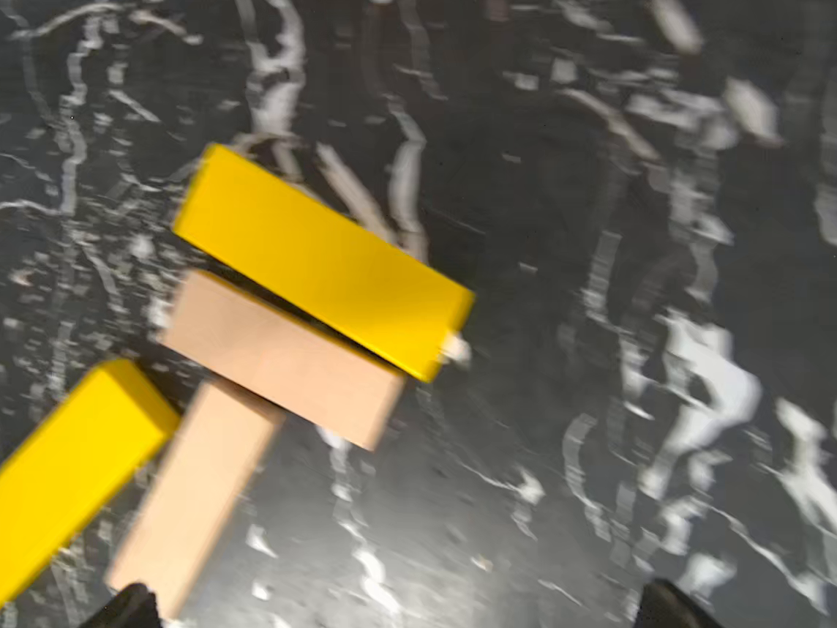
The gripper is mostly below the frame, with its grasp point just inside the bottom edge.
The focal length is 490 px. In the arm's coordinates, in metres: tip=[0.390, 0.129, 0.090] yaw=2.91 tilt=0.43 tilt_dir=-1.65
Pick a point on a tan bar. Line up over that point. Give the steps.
Tan bar: pixel (227, 329)
Going straight down, the gripper lands at: (419, 469)
Gap right in the picture ≈ -0.062 m
Gap up in the picture ≈ 0.046 m
Picture right, in the arm's axes = (cos(yaw), sin(yaw)) = (cos(2.91), sin(2.91)) = (-0.973, 0.230)
Picture up, in the arm's axes = (-sin(yaw), cos(yaw)) = (-0.230, -0.973)
Move = gap right · picture right + gap up · picture up = -0.062 · (-0.973, 0.230) + 0.046 · (-0.230, -0.973) = (0.050, -0.059) m
Target = tip + move = (0.390, 0.129) + (0.050, -0.059) = (0.440, 0.070) m
Distance to move = √(0.050² + (-0.059)²) = 0.077 m
Already lined up (within 0.02 m)? 0.077 ≥ 0.02, so no
